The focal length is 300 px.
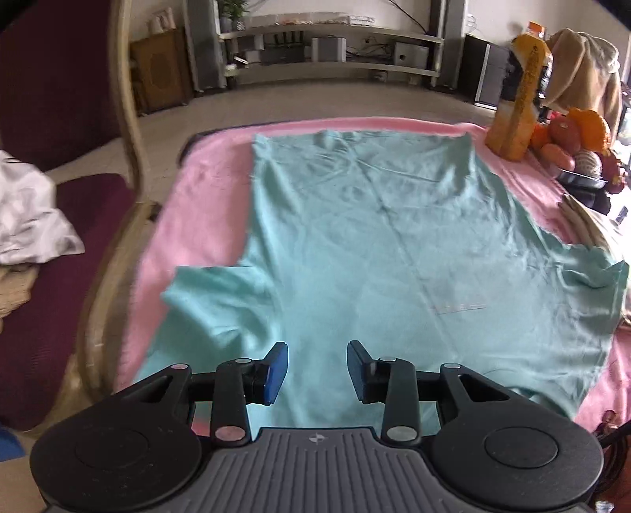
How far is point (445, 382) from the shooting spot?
0.268ft

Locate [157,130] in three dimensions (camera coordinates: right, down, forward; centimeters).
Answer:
(-100.1, -92.8, 146.7)

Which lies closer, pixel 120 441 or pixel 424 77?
pixel 120 441

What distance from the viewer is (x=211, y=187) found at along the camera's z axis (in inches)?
14.56

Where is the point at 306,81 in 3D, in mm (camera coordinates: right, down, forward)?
(-85, -1506, 1882)

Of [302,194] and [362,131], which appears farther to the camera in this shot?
[362,131]

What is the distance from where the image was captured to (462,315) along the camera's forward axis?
242 mm

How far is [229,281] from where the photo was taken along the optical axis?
25.4 centimetres

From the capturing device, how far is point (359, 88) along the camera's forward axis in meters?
1.785

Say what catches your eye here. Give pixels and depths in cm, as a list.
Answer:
- pink-covered table (205, 190): 36.8 cm
- teal shirt (375, 245): 29.6 cm

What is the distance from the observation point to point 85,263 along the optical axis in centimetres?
24.2

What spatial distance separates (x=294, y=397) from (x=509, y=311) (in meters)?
0.216

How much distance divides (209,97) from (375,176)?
2.049 metres

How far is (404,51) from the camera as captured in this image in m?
1.660

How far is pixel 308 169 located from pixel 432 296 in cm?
24.2

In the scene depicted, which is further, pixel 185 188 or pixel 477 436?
pixel 185 188

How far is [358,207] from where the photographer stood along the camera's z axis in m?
0.333

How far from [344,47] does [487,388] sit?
2.277m
